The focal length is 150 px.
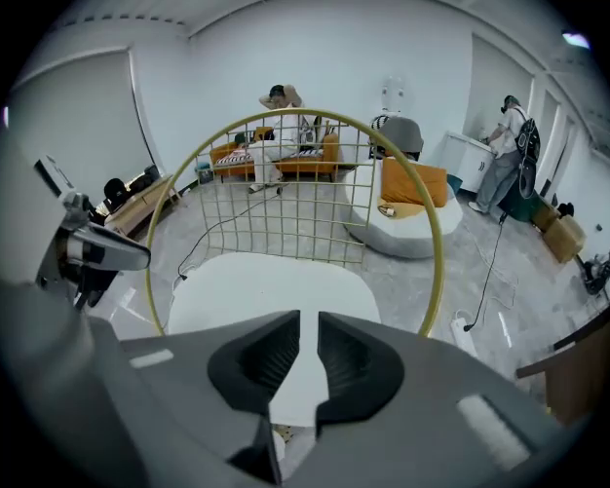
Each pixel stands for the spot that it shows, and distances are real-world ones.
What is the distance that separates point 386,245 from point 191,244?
1.526 m

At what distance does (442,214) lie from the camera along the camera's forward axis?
0.752 metres

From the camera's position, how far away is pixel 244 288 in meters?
0.302

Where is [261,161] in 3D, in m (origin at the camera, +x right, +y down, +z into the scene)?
(-0.460, -0.865, 1.391)

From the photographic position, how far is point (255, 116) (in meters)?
0.235

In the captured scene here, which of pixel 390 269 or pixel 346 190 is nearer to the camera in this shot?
pixel 390 269

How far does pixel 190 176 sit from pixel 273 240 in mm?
2313

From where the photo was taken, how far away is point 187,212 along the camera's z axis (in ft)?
4.997

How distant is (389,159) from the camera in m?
0.991

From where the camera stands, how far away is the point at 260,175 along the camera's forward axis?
1.539m

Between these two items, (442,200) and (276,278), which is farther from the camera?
(442,200)

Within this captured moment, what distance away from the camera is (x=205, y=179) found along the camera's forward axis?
85.98 inches

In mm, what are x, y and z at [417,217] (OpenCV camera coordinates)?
(726, -167, 800)

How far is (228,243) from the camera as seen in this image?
1.089 m

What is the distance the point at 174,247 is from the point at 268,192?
112.6 cm

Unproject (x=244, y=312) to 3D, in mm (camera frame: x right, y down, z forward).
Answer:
(-124, 138, 273)

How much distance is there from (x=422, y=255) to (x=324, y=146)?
1381mm

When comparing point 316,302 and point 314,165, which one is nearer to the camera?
point 316,302

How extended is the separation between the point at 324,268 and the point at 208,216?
61.83 inches

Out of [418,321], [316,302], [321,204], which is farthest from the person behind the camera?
[321,204]

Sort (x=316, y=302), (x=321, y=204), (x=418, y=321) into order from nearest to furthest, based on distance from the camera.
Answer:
1. (x=316, y=302)
2. (x=418, y=321)
3. (x=321, y=204)

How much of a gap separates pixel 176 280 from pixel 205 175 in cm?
210.8

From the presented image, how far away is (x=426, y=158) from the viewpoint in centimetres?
152.9
